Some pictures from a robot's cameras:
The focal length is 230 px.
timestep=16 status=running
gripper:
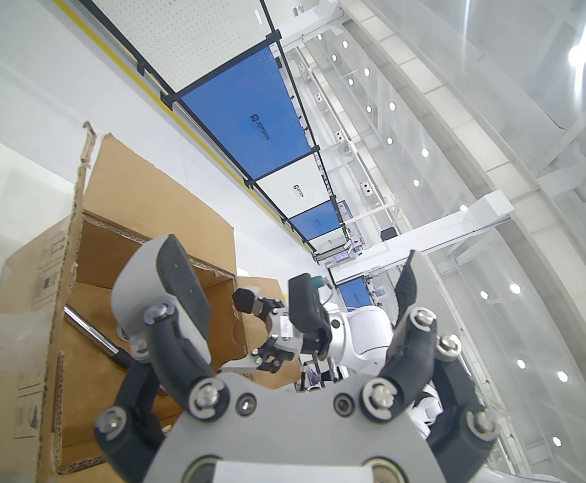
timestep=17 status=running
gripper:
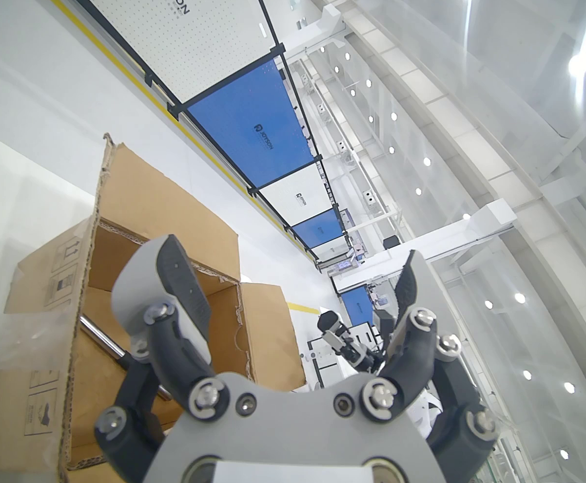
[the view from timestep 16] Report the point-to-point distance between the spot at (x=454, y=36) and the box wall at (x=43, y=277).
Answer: That's roughly 6.99 m.
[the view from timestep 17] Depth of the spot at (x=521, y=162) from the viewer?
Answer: I'd say 4.51 m.
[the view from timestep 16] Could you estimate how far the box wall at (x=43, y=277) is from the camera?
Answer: Its depth is about 0.22 m.
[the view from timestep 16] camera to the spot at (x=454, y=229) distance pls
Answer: Close to 5.14 m.
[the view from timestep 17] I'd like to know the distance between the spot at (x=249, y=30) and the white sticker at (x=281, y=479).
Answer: I get 2.45 m.
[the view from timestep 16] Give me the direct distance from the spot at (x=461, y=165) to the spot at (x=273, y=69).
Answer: I get 5.25 m.
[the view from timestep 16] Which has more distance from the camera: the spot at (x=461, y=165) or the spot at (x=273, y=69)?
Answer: The spot at (x=461, y=165) is further.
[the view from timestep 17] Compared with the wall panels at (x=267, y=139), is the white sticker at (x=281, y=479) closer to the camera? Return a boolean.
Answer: true
